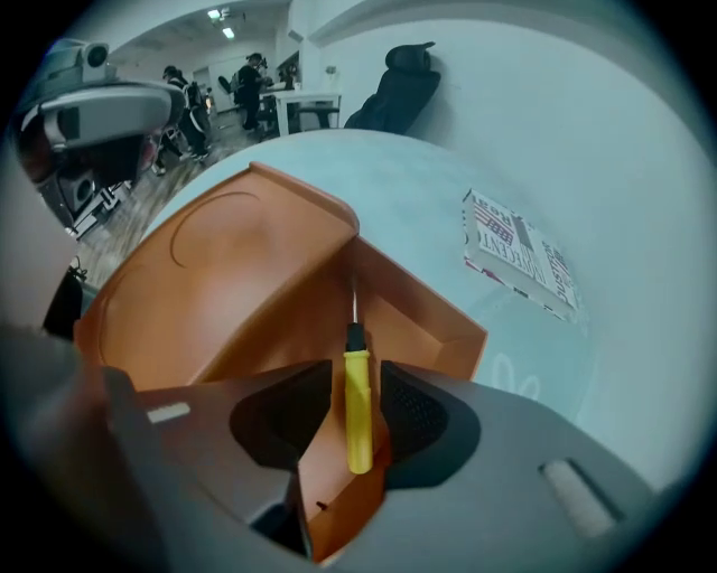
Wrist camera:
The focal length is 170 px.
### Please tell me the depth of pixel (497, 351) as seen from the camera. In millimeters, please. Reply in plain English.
It's 160 millimetres away.

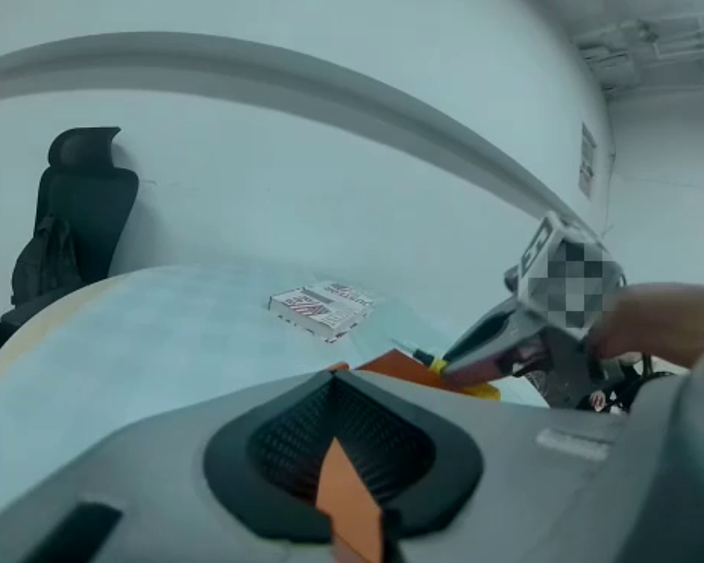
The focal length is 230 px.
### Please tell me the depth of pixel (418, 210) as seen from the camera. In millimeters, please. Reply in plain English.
It's 1013 millimetres away.

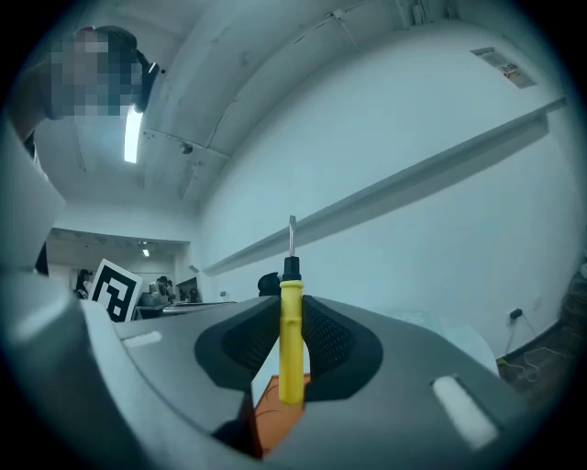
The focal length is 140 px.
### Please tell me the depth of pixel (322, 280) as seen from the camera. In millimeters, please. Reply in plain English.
It's 1039 millimetres away.

